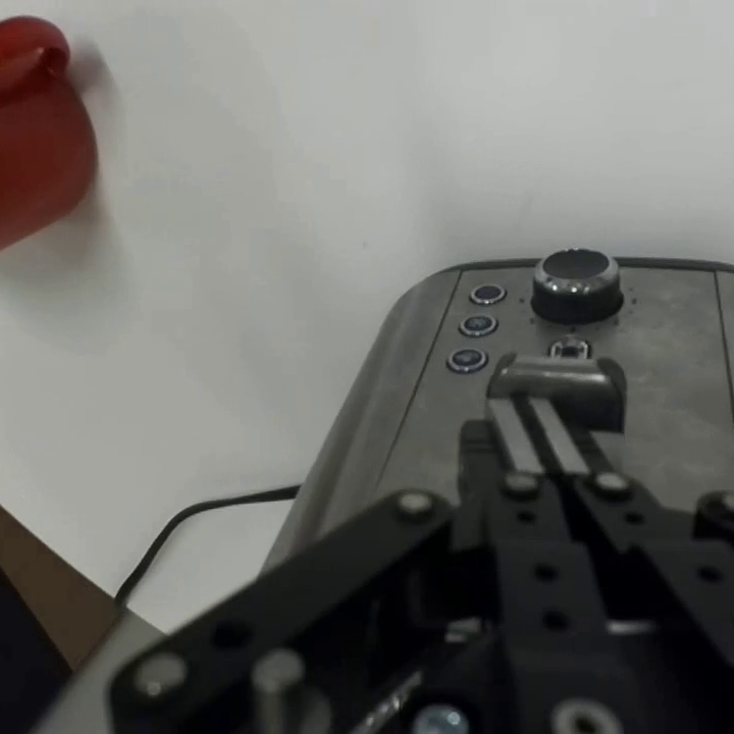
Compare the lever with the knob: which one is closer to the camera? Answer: The lever
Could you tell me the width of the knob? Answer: 1.0 inches
